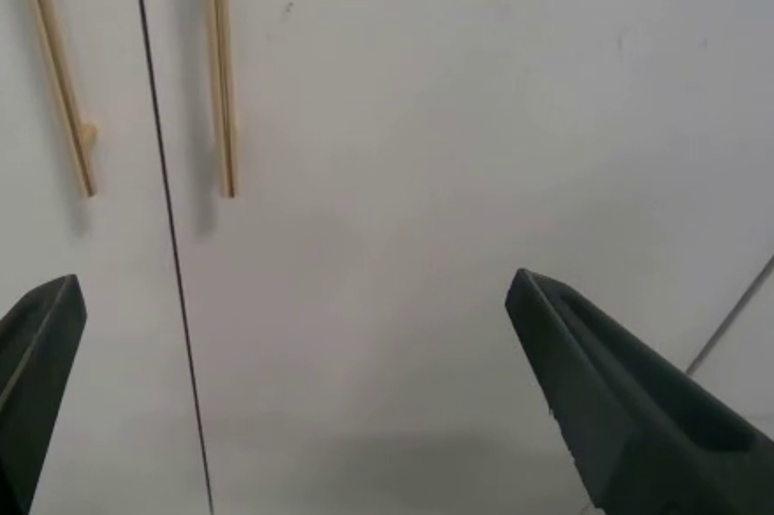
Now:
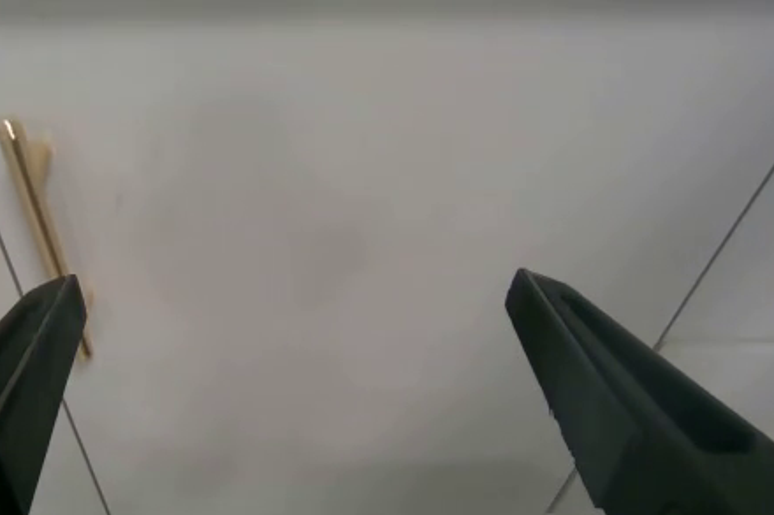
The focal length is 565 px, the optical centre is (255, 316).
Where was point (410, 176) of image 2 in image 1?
[581, 96]
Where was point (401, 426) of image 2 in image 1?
[515, 362]
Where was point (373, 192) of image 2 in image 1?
[545, 112]
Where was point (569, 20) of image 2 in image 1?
out of view
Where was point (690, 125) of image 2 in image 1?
out of view
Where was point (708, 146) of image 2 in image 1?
out of view
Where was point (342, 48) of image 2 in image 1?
out of view
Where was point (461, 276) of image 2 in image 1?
[605, 200]
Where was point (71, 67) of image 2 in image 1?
out of view
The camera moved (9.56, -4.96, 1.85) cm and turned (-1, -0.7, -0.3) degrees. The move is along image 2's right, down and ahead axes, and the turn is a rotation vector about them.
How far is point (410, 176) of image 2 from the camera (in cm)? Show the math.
Match in image 1: (581, 96)
Lens distortion: small
Corrected for the turn = (581, 96) rotated by (1, 0.7, 0.3) degrees = (594, 85)
Disparity in x = 594 − 410 = 184 px
Pixels from centre = 594 − 255 = 339 px
Depth = (focal length × move right − pixels from centre × move ahead) ÷ disparity = (565 × 9.56 − 339 × 1.85) ÷ 184 = (5401.4 − 627.15) ÷ 184 = 4774.25 ÷ 184 = 25.9 cm
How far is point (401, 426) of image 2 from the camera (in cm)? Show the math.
Match in image 1: (515, 362)
Lens distortion: small
Corrected for the turn = (515, 362) rotated by (1, 0.7, 0.3) degrees = (523, 354)
Disparity in x = 523 − 401 = 122 px
Pixels from centre = 523 − 255 = 268 px
Depth = (focal length × move right − pixels from centre × move ahead) ÷ disparity = (565 × 9.56 − 268 × 1.85) ÷ 122 = (5401.4 − 495.8) ÷ 122 = 4905.6 ÷ 122 = 40.2 cm
